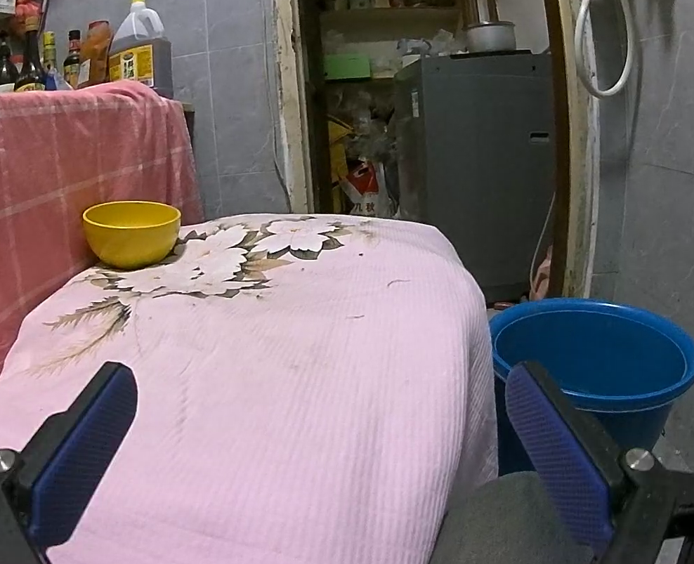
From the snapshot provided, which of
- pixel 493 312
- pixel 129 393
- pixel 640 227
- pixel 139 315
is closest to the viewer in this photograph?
pixel 129 393

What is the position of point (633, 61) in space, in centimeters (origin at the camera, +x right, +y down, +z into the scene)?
(70.4, -50.2, 76.5)

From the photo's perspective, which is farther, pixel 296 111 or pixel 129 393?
pixel 296 111

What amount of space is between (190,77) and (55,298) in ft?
2.248

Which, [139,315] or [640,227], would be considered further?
[640,227]

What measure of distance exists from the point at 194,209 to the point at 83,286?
17.97 inches

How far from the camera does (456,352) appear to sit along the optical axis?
0.308 meters

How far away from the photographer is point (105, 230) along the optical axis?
468 millimetres

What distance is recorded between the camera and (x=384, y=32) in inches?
77.18

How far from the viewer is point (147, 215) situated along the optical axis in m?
0.592

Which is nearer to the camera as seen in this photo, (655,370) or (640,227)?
(655,370)

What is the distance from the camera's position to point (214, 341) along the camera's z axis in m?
0.327

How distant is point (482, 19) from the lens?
71.52 inches

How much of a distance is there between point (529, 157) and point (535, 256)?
32.7 centimetres

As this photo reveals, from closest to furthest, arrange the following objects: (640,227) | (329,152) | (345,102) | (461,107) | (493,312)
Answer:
(640,227) < (461,107) < (493,312) < (329,152) < (345,102)

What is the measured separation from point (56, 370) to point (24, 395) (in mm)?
41

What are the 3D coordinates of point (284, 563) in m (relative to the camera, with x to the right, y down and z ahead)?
(-0.024, 0.123, 0.158)

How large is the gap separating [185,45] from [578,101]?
3.143 ft

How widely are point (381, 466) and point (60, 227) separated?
0.476 metres

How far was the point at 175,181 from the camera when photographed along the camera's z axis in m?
0.781

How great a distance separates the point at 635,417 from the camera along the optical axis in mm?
326

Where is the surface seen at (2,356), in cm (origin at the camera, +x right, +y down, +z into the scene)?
(-36.6, 9.0, 35.1)

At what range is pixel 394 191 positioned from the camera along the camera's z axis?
185.7 centimetres
